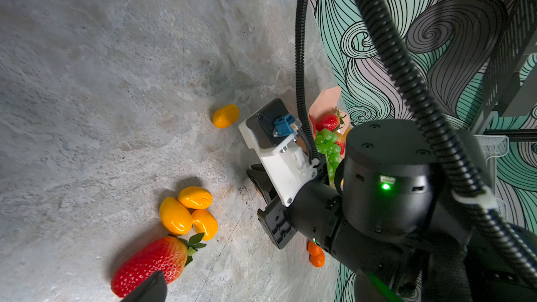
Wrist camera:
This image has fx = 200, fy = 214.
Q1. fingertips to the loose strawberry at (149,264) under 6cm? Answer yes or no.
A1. No

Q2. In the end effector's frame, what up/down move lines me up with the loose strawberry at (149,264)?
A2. 5.5cm down

